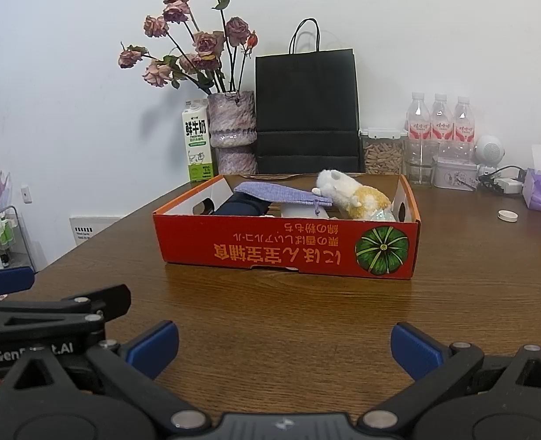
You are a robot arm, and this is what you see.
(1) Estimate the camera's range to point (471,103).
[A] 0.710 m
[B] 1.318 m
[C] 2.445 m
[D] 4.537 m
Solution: [A]
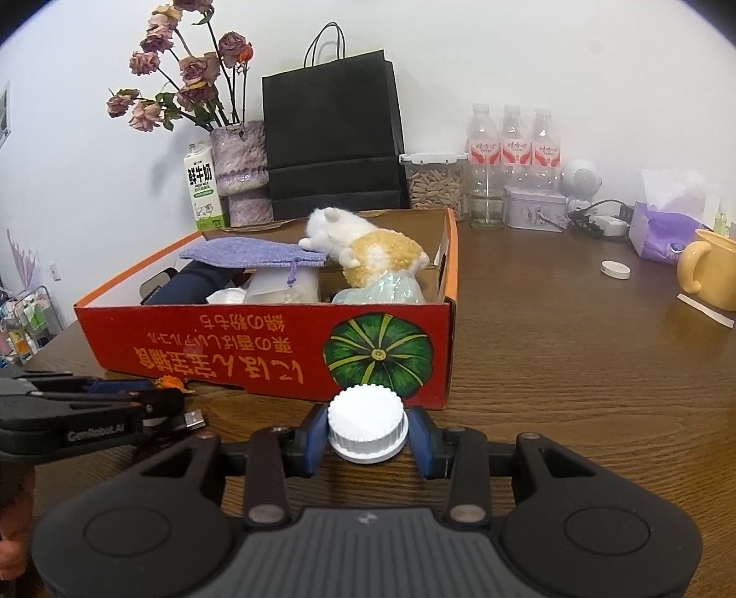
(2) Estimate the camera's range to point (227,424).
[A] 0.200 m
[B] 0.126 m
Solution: [A]
